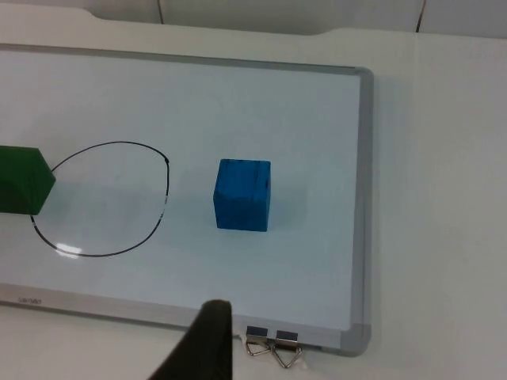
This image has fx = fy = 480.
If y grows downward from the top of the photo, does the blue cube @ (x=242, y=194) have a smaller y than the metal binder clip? yes
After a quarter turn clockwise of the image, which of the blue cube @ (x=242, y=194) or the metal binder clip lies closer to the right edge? the blue cube
